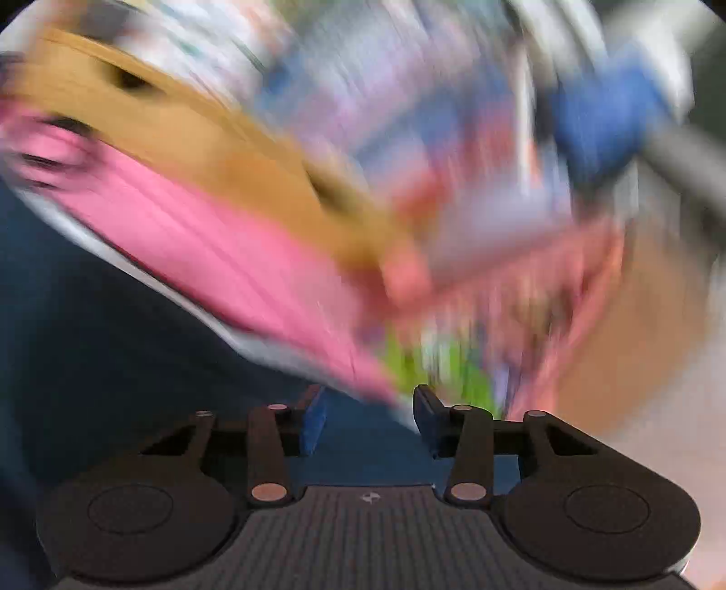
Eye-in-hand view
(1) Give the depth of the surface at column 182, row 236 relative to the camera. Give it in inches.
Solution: 9.1 in
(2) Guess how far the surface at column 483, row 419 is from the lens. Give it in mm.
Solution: 87 mm
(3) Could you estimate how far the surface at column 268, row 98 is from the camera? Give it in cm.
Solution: 23.3 cm
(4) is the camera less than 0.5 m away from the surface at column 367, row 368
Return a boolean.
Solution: true
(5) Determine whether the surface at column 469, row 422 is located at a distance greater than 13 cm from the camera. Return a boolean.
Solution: false
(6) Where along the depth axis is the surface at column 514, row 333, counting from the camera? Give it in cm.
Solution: 20.8 cm
